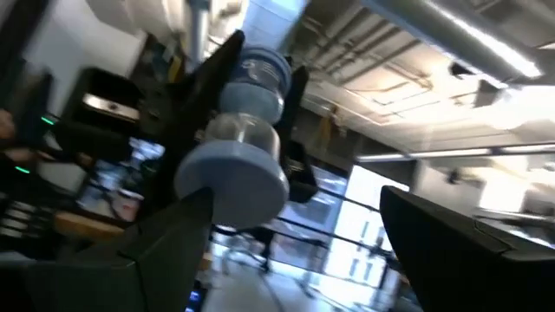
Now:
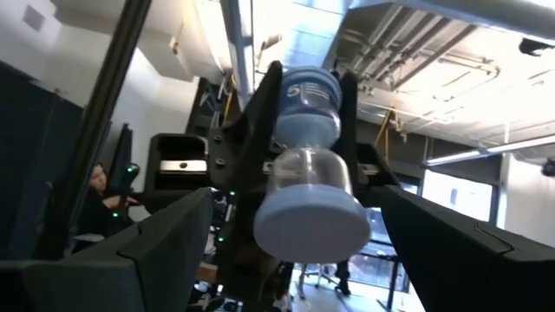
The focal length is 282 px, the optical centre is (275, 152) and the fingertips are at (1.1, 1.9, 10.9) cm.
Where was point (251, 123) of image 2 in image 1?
[199, 82]
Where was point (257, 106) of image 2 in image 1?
[208, 68]
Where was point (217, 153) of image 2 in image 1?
[153, 105]
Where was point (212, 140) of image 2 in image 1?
[151, 91]
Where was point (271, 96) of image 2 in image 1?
[226, 62]
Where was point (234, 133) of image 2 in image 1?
[177, 91]
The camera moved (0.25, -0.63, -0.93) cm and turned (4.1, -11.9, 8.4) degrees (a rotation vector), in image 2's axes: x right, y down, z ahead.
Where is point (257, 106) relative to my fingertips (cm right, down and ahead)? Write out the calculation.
Match in image 1: (208, 68)
Lens distortion: small
Corrected for the turn = (208, 68) rotated by (-4.1, 11.9, -8.4) degrees = (259, 98)
Parallax in y = 98 − 106 = -8 px, too small to triangulate
Depth by eye ≈ 15.8 cm
Right of the camera = (x − centre x) × depth ÷ focal length = (257 − 275) × 15.8 ÷ 282 = -1.0 cm
Down from the camera = (y − centre y) × depth ÷ focal length = (106 − 152) × 15.8 ÷ 282 = -2.6 cm
Offset = (right, down, depth) − fingertips = (-1.0, -2.6, 15.8) − (1.1, 1.9, 10.9) = (-2.1, -4.5, 4.9) cm
Between the fingers? no
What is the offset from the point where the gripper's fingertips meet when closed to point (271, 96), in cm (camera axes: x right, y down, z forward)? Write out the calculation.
Match in image 1: (226, 62)
Lens distortion: small
Corrected for the turn = (226, 62) rotated by (-4.1, 11.9, -8.4) degrees = (275, 89)
Parallax in y = 89 − 96 = -7 px, too small to triangulate
Depth by eye ≈ 15.2 cm
Right of the camera = (x − centre x) × depth ÷ focal length = (271 − 275) × 15.2 ÷ 282 = -0.2 cm
Down from the camera = (y − centre y) × depth ÷ focal length = (96 − 152) × 15.2 ÷ 282 = -3.0 cm
Offset = (right, down, depth) − fingertips = (-0.2, -3.0, 15.2) − (1.1, 1.9, 10.9) = (-1.3, -4.9, 4.3) cm
Between the fingers? no
